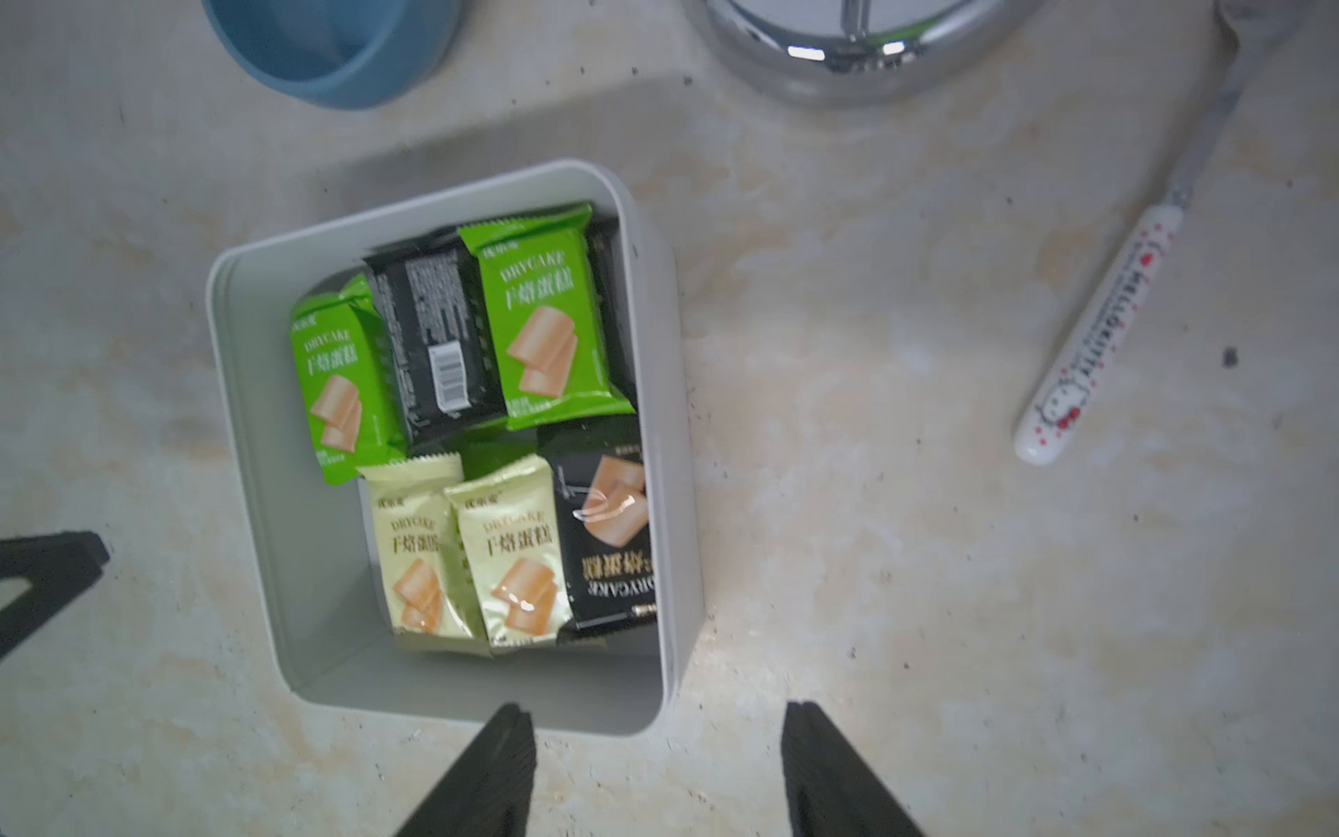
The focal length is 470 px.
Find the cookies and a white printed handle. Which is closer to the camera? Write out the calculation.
Cookies: pixel (539, 326), depth: about 17.6 cm
White printed handle: pixel (1088, 348), depth: about 15.4 cm
Depths: 15.4 < 17.6
Closer to the camera: white printed handle
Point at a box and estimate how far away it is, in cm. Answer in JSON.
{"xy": [247, 407], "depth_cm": 19.7}
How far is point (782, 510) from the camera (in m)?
0.197
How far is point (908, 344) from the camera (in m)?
0.178
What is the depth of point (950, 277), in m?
0.171
